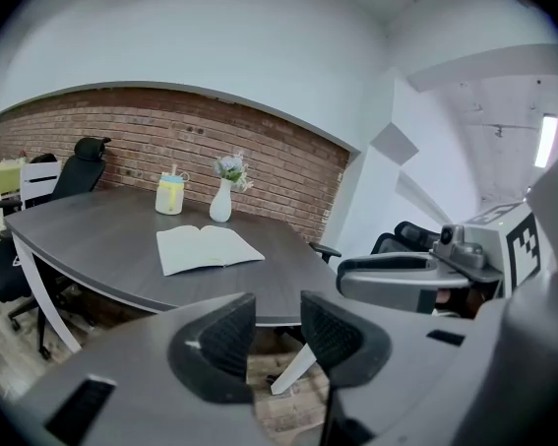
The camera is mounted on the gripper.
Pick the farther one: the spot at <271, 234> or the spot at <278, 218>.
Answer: The spot at <278, 218>.
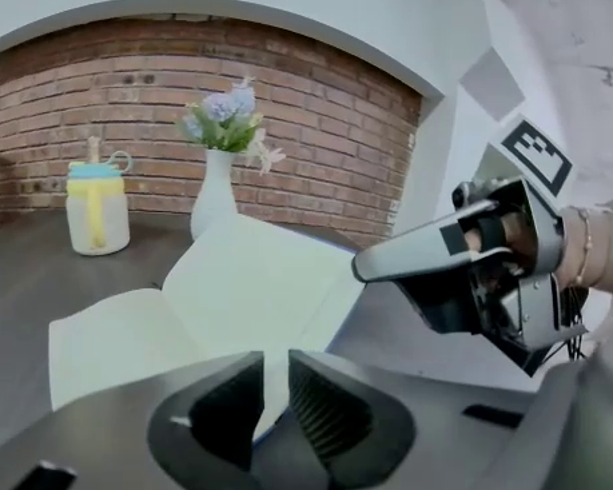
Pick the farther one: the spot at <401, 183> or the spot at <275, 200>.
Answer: The spot at <401, 183>.
